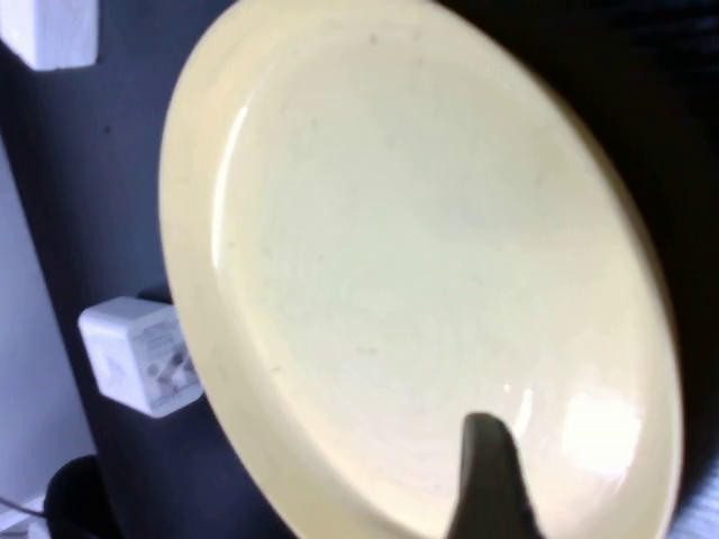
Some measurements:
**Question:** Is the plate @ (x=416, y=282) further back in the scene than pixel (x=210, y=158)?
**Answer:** No.

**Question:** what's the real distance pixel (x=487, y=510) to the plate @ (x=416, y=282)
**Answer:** 120 mm.

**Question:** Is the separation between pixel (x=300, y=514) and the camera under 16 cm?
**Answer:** No.

